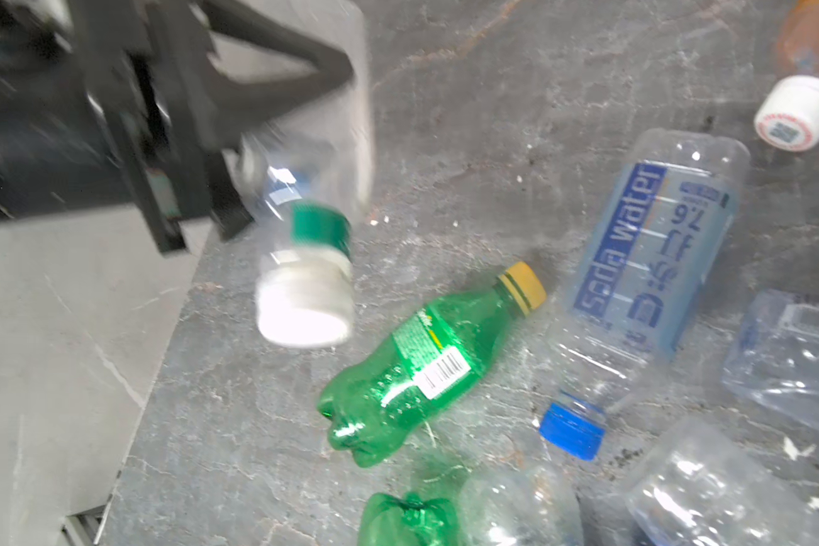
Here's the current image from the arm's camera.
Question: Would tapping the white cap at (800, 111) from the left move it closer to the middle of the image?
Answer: no

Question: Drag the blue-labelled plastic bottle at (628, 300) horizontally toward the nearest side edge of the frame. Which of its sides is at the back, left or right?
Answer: left

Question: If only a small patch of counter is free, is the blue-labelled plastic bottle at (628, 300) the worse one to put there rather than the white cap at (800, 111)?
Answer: yes

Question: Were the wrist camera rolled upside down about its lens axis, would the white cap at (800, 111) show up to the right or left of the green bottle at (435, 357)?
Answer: left

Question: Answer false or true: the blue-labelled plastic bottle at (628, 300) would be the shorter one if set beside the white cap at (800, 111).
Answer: false

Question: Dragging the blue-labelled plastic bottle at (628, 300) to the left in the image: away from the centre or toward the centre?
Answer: toward the centre

